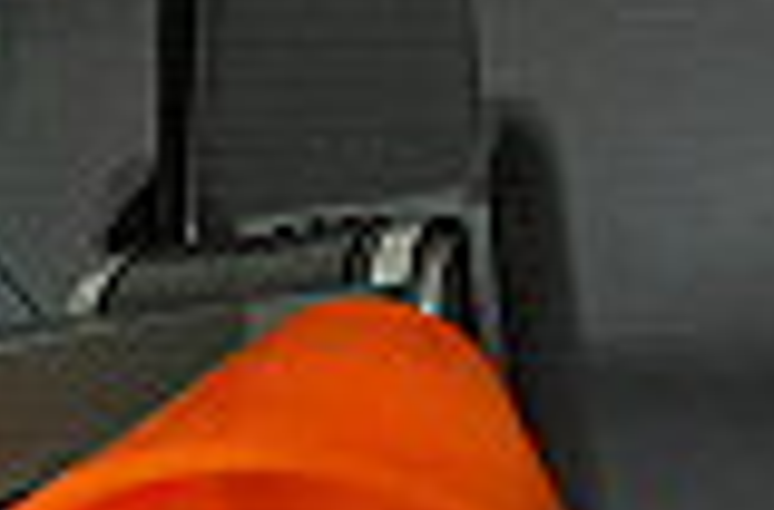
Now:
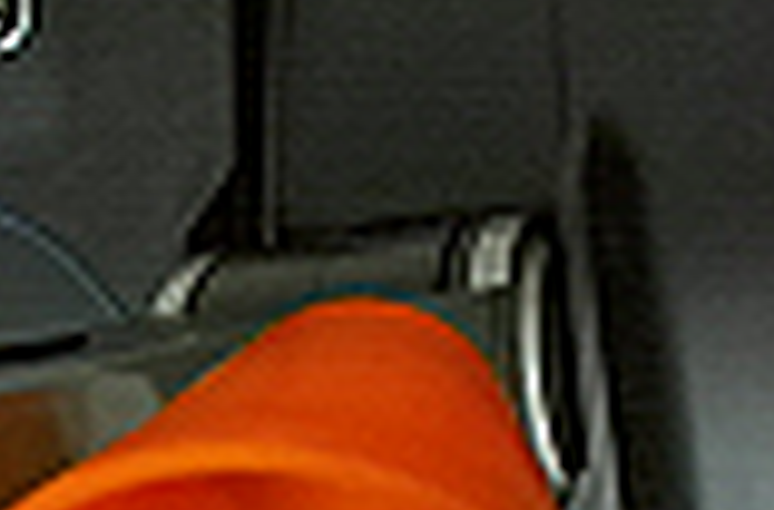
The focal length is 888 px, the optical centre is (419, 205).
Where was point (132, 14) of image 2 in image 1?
[57, 12]
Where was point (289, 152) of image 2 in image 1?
[212, 151]
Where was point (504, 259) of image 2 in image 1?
[405, 259]
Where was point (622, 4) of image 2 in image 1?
[530, 10]
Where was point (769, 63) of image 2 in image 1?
[667, 69]
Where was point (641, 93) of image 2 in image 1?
[547, 96]
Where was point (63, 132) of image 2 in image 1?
out of view
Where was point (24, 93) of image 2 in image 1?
out of view
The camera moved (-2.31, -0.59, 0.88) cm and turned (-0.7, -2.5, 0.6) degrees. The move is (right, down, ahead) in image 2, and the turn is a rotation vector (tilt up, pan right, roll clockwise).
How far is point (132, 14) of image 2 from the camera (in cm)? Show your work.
Match in image 1: (57, 12)
Lens distortion: small
Corrected for the turn = (57, 12) rotated by (0.7, 2.5, -0.6) degrees = (99, 7)
Parallax in x = 99 - 132 = -33 px
Pixels from centre = 99 - 419 = -320 px
Depth = (focal length * move right - pixels from centre * move ahead) / parallax = (888 * (-2.31) - (-320) * 0.88) / (-33) = (-2051.28 - (-281.6)) / (-33) = -1769.68 / (-33) = 53.6 cm
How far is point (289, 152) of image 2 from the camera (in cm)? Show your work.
Match in image 1: (212, 151)
Lens distortion: small
Corrected for the turn = (212, 151) rotated by (0.7, 2.5, -0.6) degrees = (252, 143)
Parallax in x = 252 - 289 = -37 px
Pixels from centre = 252 - 419 = -167 px
Depth = (focal length * move right - pixels from centre * move ahead) / parallax = (888 * (-2.31) - (-167) * 0.88) / (-37) = (-2051.28 - (-146.96)) / (-37) = -1904.32 / (-37) = 51.5 cm
